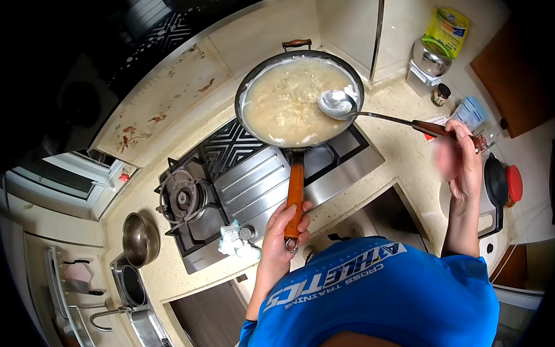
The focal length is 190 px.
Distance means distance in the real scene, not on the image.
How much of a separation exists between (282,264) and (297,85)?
43.5cm

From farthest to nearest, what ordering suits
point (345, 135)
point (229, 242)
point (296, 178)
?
point (345, 135), point (229, 242), point (296, 178)

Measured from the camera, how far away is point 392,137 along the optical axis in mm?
512

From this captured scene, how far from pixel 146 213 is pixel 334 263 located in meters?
0.807

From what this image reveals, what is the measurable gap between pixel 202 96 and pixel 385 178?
2.250 ft

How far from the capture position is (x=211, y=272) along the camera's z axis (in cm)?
53.6

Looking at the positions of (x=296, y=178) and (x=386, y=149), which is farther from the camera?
(x=386, y=149)

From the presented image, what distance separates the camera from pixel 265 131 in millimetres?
454

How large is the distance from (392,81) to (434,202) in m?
0.462

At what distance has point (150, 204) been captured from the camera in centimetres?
68.5

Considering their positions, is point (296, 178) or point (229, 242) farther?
point (229, 242)

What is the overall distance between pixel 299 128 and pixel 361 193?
0.845 feet

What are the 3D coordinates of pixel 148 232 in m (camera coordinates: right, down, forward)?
(-0.502, 0.221, 0.568)

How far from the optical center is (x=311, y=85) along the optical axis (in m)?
0.458

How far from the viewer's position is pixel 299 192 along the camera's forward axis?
0.338m

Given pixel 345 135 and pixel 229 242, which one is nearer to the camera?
pixel 229 242

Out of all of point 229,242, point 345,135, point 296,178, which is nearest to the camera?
point 296,178

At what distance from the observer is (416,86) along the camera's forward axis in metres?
0.511

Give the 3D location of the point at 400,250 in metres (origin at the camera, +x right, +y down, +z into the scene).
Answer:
(0.176, 0.109, 0.208)

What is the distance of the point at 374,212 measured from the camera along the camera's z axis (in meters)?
1.134

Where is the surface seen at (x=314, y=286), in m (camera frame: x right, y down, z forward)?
(0.054, 0.169, 0.237)

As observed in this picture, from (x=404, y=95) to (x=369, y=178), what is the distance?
0.376m

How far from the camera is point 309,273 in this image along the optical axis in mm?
267
